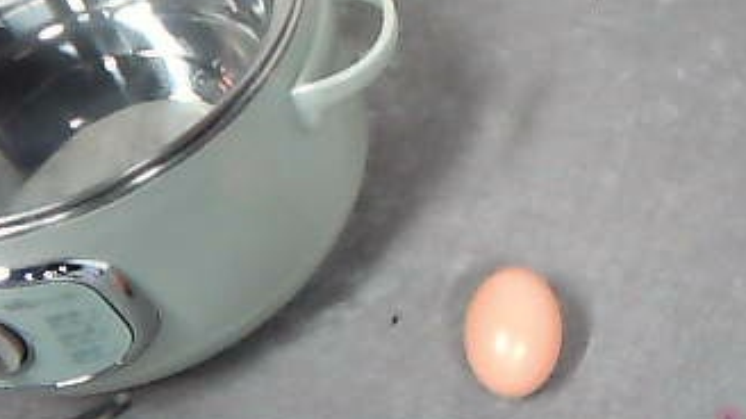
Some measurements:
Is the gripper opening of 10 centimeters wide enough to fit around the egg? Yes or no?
Yes.

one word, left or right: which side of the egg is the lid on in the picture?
left

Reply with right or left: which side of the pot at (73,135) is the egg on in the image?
right

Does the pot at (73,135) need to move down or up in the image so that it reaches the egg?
down

